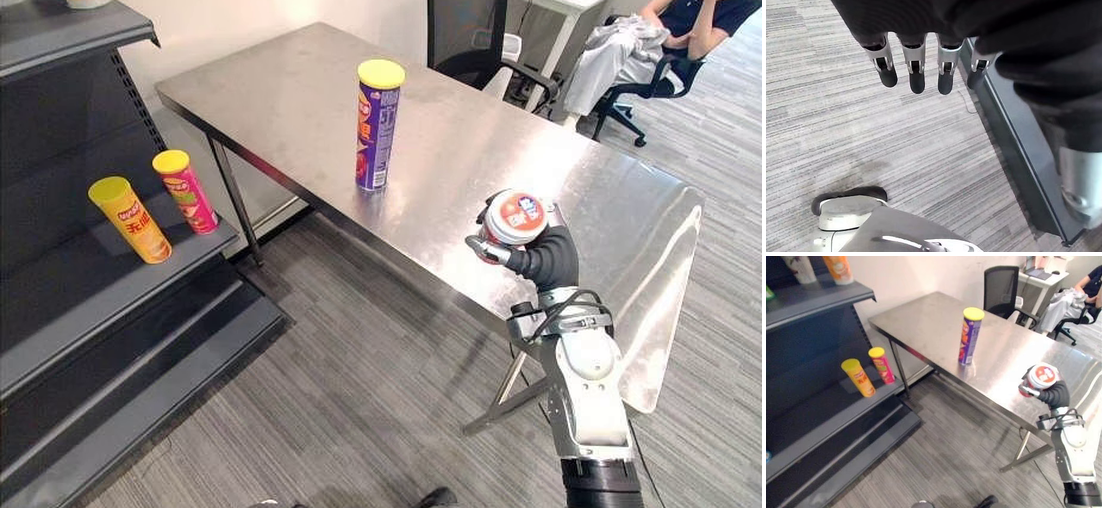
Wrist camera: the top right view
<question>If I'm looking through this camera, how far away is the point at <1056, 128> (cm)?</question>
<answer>7.8 centimetres</answer>
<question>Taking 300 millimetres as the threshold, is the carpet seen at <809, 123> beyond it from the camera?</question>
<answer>Yep</answer>
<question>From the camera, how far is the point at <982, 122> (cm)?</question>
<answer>68.2 centimetres</answer>
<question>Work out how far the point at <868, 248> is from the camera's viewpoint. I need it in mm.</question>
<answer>184 millimetres</answer>
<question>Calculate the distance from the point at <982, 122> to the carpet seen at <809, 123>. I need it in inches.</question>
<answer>21.3 inches</answer>
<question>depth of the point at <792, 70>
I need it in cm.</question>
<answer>54.8 centimetres</answer>
